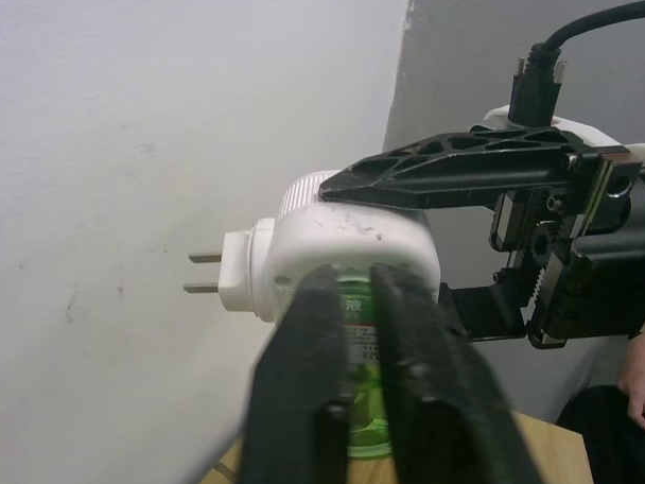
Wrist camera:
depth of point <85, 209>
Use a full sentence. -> Along the camera's viewing axis, point <85, 209> is 8.0in out.
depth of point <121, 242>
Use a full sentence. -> Along the camera's viewing axis, point <121, 242> is 8.9in out.
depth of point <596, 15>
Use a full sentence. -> Along the camera's viewing axis, point <596, 15> is 5.5in out.
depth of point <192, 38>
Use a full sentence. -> Along the camera's viewing axis, point <192, 38> is 9.5in out.
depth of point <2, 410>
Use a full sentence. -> Along the camera's viewing axis, point <2, 410> is 7.3in out.
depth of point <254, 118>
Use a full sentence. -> Along the camera's viewing axis, point <254, 118> is 12.4in out.
